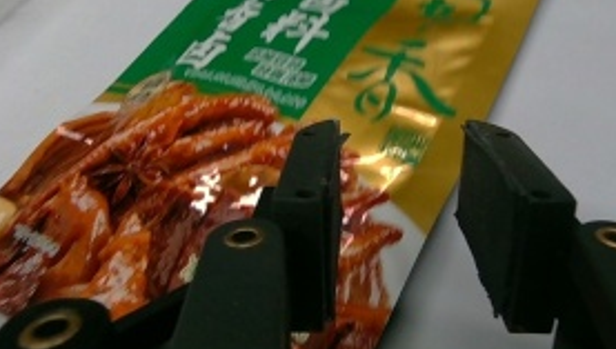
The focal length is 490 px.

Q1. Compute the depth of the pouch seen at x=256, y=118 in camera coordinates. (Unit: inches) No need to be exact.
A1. about 7 in

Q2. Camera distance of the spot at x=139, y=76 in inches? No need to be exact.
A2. about 9 in

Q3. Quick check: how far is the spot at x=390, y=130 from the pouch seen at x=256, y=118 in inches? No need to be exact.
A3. about 2 in

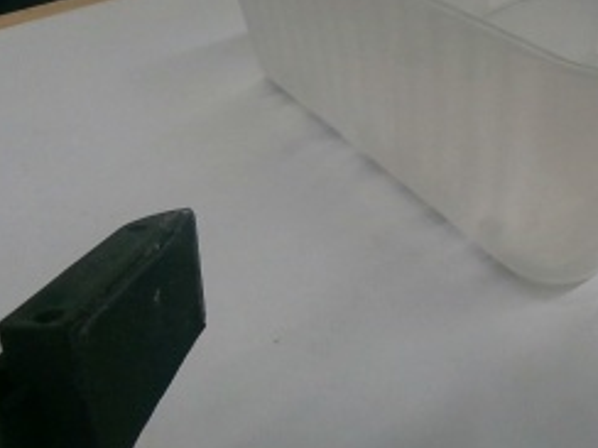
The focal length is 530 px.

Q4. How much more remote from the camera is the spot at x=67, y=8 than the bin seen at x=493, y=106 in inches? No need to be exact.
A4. about 11 in

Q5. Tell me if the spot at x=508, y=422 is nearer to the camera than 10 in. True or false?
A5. true

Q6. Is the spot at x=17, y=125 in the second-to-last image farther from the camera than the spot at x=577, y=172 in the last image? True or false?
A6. true

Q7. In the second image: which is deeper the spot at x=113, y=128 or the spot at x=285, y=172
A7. the spot at x=113, y=128

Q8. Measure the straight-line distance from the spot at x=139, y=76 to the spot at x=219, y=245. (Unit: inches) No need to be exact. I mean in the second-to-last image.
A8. about 7 in

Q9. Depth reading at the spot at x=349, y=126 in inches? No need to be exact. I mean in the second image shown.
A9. about 9 in

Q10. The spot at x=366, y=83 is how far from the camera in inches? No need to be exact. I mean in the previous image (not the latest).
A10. about 7 in

